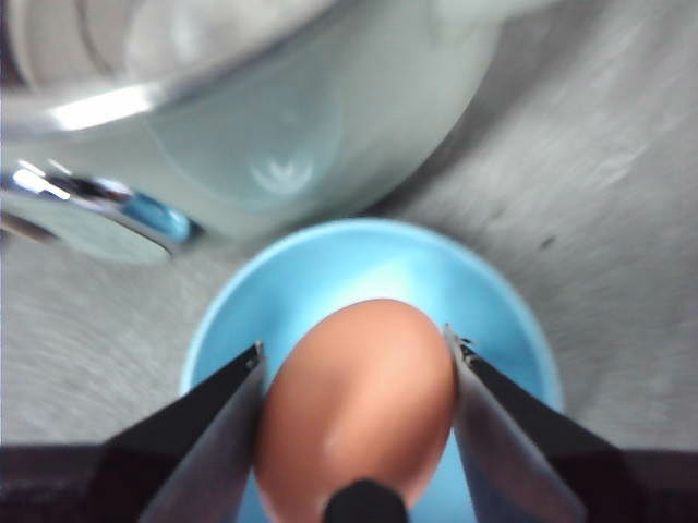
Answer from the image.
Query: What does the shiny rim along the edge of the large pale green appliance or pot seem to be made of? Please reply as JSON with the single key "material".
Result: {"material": "metal"}
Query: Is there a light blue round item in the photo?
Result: Yes, there is a light blue round item in the photo.
Query: Looking at this photo, what's the depth of pixel x=394, y=440 (centimetres)? Leave out the unit.
Result: 9.6
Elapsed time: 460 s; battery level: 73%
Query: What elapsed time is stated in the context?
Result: 460 s
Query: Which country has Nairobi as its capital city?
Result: Kenya
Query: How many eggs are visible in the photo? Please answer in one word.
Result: One
